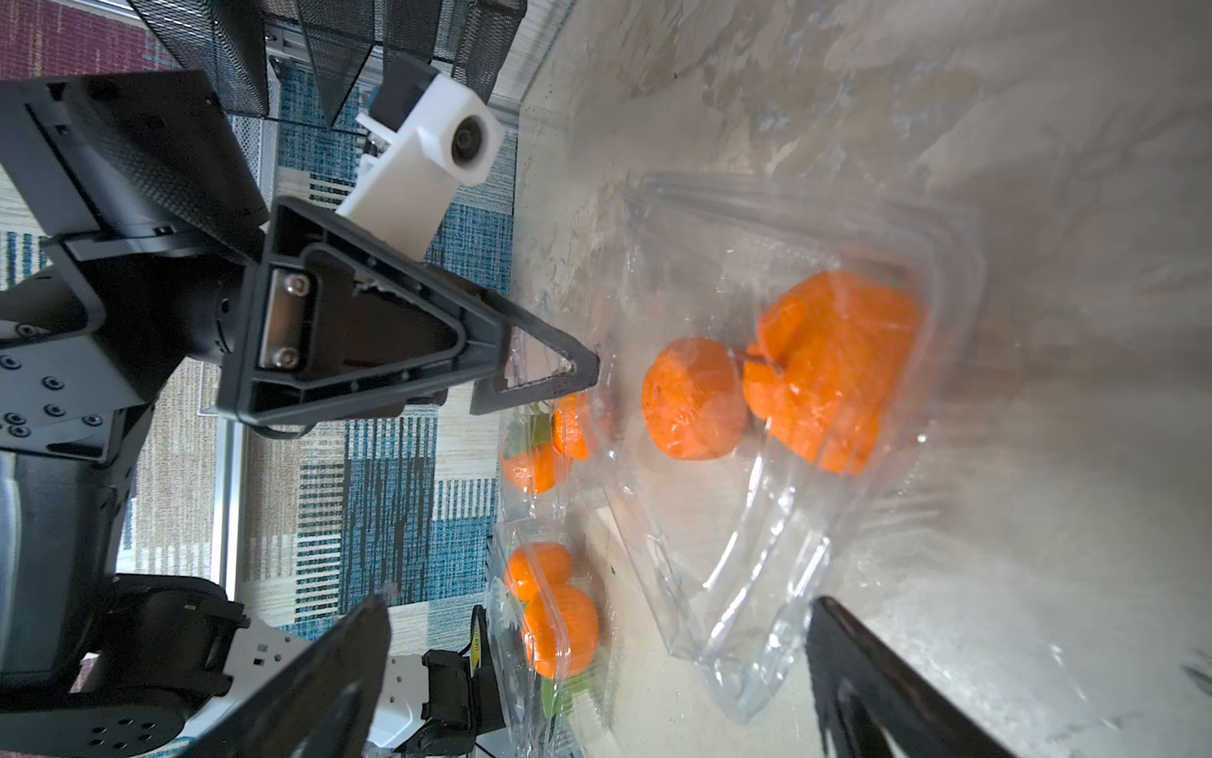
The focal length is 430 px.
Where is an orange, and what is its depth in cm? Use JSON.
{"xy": [574, 601], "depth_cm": 34.5}
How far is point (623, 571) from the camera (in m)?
0.331
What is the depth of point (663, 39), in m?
0.305
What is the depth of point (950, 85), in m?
0.141
